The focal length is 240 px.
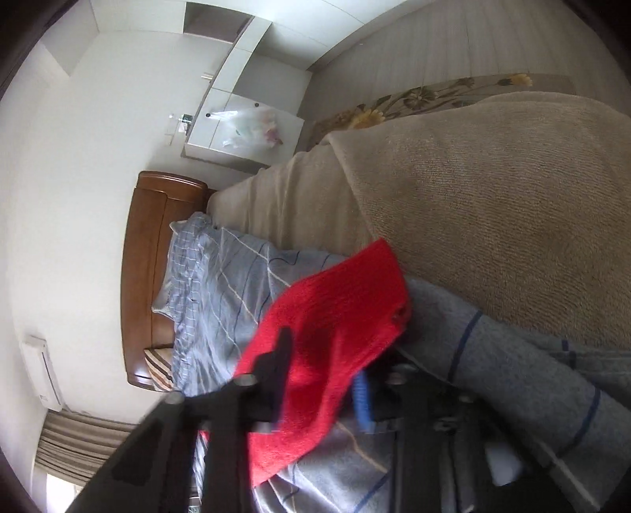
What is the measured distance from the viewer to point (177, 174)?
1.346m

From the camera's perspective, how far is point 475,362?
2.48 inches

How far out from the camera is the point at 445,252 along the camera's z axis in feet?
0.320

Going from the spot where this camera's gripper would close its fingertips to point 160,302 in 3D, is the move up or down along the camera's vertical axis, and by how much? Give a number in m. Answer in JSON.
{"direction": "down", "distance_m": 0.173}

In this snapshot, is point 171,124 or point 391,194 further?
point 171,124

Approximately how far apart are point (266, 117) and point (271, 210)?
121.5 centimetres

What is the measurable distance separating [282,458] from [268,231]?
25.7 cm

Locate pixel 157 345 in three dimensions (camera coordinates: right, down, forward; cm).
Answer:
(-126.3, 58.0, 154.8)

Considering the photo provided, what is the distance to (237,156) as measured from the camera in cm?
124.3

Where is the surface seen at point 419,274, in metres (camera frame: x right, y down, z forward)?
(0.047, 0.001, 0.107)

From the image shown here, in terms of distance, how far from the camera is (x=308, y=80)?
1634mm

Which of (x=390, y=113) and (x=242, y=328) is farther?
(x=390, y=113)

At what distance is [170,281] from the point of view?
4.375 feet

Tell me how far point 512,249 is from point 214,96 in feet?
5.090

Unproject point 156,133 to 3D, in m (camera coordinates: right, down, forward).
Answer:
(-1.175, -0.998, 1.259)

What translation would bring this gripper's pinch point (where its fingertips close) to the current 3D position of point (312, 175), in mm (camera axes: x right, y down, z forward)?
(-7, -133, 101)

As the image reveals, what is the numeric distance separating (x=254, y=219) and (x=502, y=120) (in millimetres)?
362

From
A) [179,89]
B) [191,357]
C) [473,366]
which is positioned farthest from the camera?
[179,89]

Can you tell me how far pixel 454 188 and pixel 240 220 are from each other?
1.593 ft

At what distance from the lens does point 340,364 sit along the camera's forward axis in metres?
0.087

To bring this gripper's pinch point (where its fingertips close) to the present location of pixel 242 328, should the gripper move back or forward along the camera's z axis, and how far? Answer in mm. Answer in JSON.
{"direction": "forward", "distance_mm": 84}

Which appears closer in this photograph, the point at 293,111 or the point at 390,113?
the point at 390,113

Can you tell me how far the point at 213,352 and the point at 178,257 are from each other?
1197mm

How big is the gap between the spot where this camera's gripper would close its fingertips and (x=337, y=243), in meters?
0.071

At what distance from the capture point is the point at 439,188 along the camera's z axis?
0.104m

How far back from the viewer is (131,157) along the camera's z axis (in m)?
1.214

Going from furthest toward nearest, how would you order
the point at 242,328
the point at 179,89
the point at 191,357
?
the point at 179,89 → the point at 191,357 → the point at 242,328
